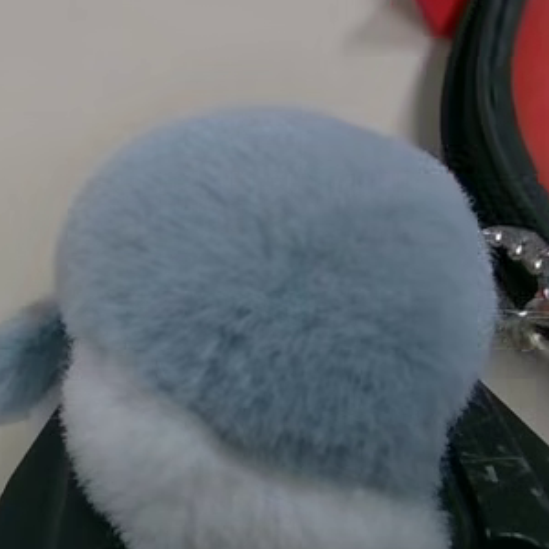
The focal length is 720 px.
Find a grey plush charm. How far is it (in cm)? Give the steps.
Location: (277, 297)
Edges: (114, 525), (486, 252)
Apparent size = sqrt((486 - 114)^2 + (525 - 252)^2) = 461 px
Real size: about 4.6 cm
Depth = focal length * real size / apparent size = 720 * 4.6 / 461 = 7.2 cm
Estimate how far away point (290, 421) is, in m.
0.063
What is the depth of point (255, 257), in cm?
6.8
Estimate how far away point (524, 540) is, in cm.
6.2
